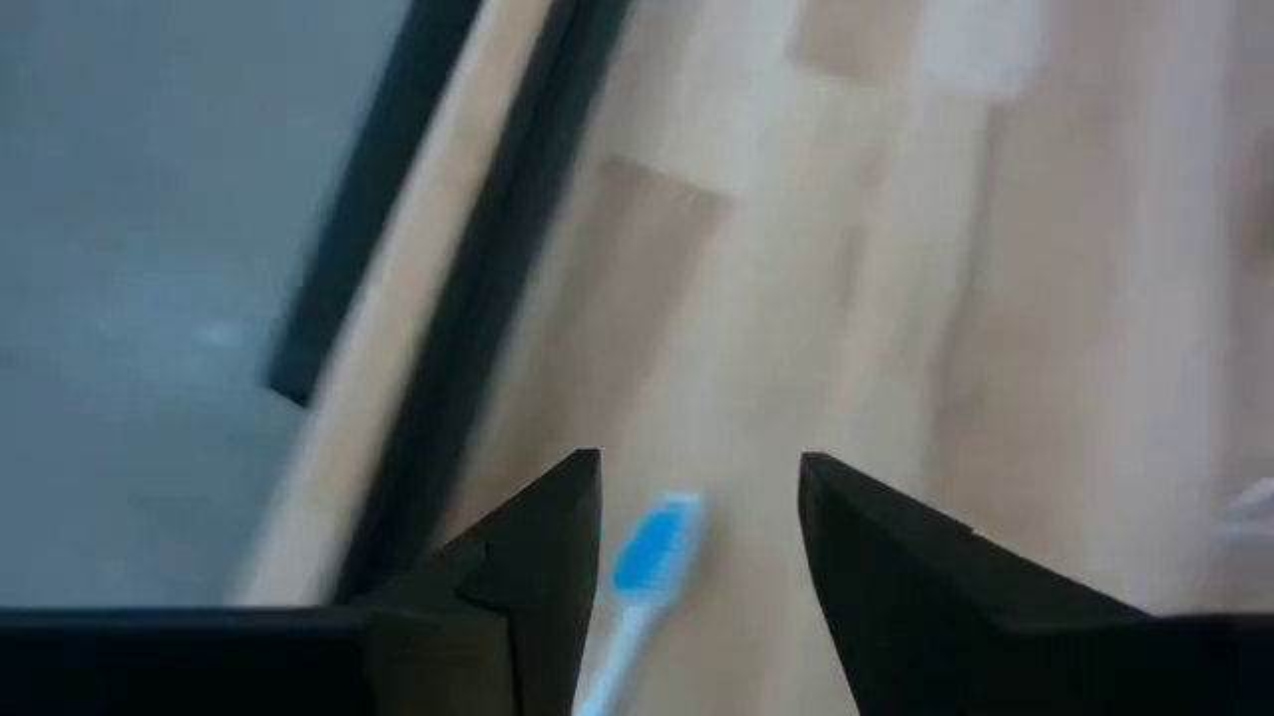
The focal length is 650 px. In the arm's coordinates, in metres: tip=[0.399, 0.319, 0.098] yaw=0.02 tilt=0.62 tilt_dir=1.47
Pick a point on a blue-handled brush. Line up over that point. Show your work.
Blue-handled brush: at (657, 557)
Where the gripper would land: (657, 500)
Gap right in the image ≈ -0.001 m
Gap up in the image ≈ -0.015 m
Image right, in the arm's axes = (cos(yaw), sin(yaw)) = (cos(0.02), sin(0.02)) = (1.000, 0.020)
Image up, in the arm's axes = (-sin(yaw), cos(yaw)) = (-0.020, 1.000)
Move = gap right × image right + gap up × image up = -0.001 × (1.000, 0.020) + (-0.015) × (-0.020, 1.000) = (-0.001, -0.015) m
Target = tip + move = (0.399, 0.319) + (-0.001, -0.015) = (0.398, 0.304) m
Length of the move = √((-0.001)² + (-0.015)²) = 0.015 m
Already lined up (within 0.02 m)? 0.015 < 0.02, so yes
